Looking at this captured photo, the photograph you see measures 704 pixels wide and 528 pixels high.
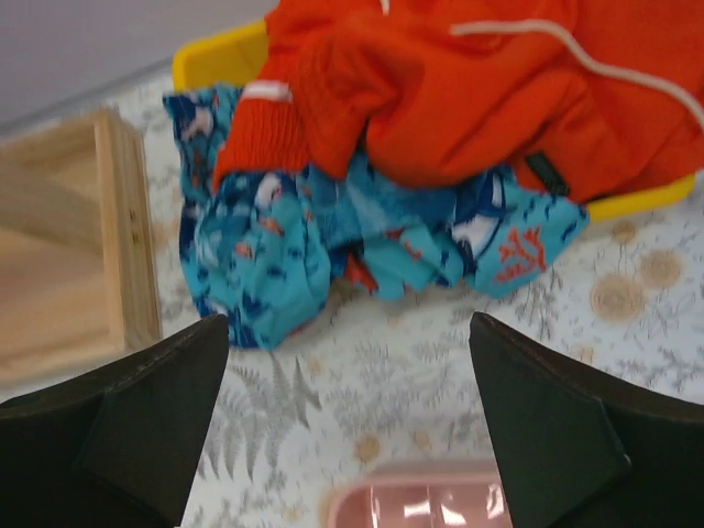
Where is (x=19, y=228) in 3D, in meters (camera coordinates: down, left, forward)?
(-0.030, 0.245, 0.314)

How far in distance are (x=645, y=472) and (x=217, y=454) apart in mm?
379

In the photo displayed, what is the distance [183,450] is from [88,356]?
316 mm

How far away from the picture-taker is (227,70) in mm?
409

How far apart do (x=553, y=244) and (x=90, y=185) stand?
1.466 ft

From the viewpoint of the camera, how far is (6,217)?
0.303 m

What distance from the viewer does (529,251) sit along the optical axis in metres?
0.278

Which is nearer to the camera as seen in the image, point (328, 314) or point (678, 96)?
point (678, 96)

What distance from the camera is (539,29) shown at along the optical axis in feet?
0.956

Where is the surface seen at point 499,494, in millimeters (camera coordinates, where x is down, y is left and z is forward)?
(171, -112, 325)

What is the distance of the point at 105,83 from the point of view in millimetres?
500

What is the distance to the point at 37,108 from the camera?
1.666ft

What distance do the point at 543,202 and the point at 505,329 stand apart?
18.1 cm

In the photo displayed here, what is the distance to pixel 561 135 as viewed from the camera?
26.5 cm

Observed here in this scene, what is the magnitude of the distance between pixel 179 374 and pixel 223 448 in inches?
12.12

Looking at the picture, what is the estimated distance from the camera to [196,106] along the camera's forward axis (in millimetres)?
355

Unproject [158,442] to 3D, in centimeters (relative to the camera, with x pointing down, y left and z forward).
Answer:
(3.9, 4.3, 9.6)

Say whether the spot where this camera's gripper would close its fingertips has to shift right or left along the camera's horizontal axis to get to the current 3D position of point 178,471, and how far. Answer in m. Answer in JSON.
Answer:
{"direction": "left", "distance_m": 0.042}

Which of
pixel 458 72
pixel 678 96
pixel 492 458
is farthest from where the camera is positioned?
pixel 492 458

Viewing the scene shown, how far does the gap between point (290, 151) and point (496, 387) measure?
0.803 feet

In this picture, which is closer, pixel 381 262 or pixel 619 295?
pixel 381 262

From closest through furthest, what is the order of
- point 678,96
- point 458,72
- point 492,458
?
point 458,72, point 678,96, point 492,458

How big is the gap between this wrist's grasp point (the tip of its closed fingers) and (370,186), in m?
0.144

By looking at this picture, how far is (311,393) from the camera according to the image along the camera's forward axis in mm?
372

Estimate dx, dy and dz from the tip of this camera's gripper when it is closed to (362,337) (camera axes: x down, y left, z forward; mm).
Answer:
(40, -10, 224)

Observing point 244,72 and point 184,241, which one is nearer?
point 184,241

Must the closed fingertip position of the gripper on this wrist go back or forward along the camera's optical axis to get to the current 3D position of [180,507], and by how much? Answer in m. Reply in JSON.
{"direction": "back", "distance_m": 0.041}
